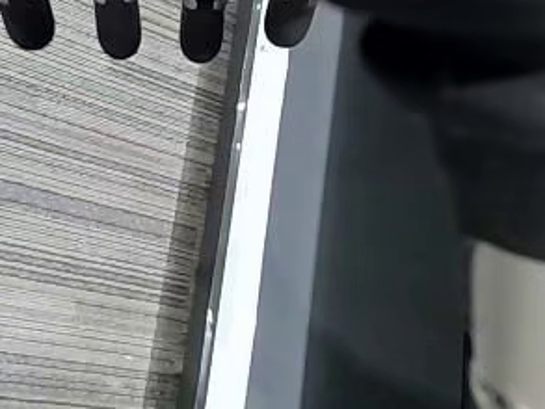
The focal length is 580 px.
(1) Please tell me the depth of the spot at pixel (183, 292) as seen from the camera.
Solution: 71.8 cm
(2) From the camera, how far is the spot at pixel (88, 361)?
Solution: 64.1 cm
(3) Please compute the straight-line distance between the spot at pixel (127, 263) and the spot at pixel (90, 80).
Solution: 22.2 cm
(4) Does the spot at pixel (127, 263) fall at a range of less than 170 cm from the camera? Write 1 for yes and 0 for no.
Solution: 1
